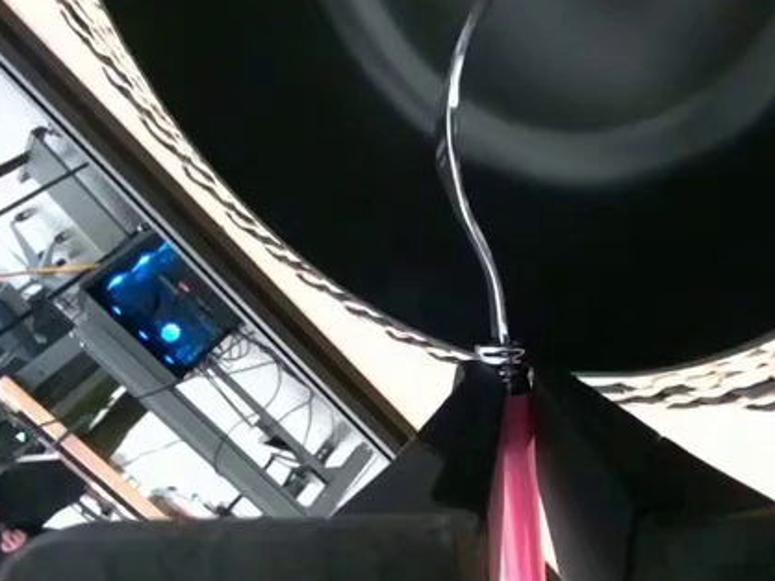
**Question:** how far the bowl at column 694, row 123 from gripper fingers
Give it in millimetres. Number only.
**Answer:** 70

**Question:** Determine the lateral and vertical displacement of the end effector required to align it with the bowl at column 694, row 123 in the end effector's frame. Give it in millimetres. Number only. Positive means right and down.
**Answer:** 41, -42

